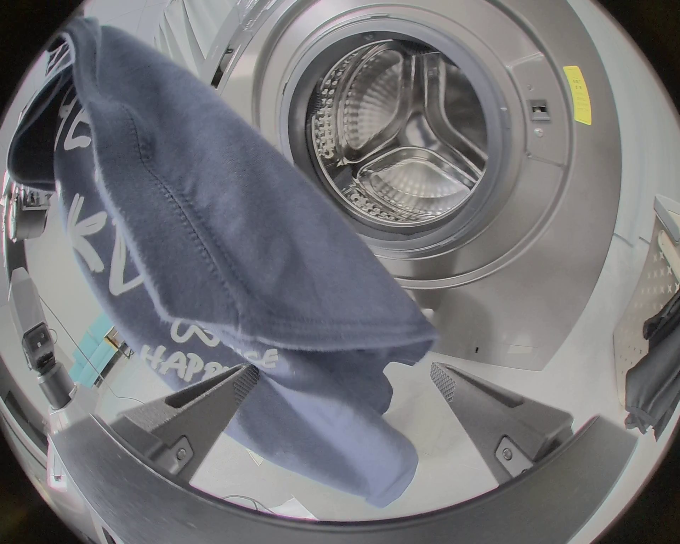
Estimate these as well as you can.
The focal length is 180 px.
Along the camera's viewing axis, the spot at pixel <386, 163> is 485 millimeters out.
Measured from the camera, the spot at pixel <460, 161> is 362 millimeters away.
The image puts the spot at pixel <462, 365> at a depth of 360 millimeters.
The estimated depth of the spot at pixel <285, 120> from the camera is 236 millimeters.
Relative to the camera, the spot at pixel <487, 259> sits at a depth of 204 millimeters.
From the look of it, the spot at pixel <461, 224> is 200 millimeters from the camera.
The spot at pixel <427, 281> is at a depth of 287 millimeters.
